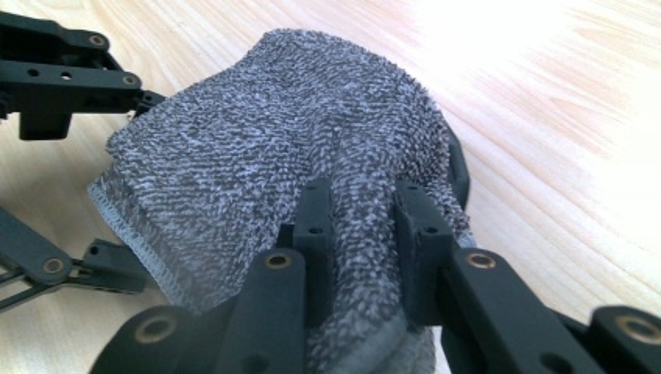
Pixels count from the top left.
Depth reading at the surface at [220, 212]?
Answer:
It's about 9.1 centimetres away.
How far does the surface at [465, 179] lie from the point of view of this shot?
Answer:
Looks like 15.7 centimetres.
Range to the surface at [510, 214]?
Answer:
I'd estimate 15.8 centimetres.
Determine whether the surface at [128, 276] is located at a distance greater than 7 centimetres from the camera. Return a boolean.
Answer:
true
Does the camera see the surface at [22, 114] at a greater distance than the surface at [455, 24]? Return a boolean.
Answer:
false
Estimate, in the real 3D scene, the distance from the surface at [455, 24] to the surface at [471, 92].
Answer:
Just about 6.5 centimetres.
